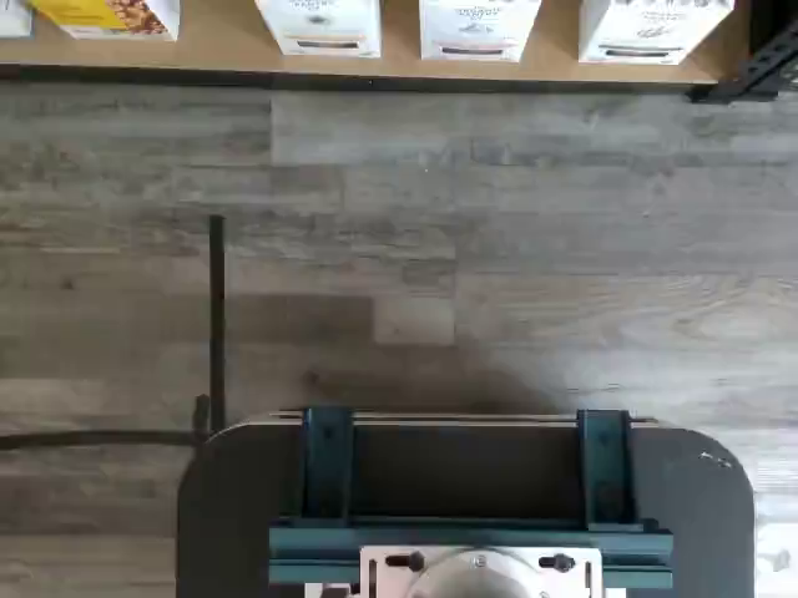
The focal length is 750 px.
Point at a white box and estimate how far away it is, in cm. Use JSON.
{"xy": [653, 26], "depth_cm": 79.5}
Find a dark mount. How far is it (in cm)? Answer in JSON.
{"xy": [468, 497], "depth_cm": 65.2}
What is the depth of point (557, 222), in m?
1.00
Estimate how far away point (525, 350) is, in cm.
99.9
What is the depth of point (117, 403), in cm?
101.4
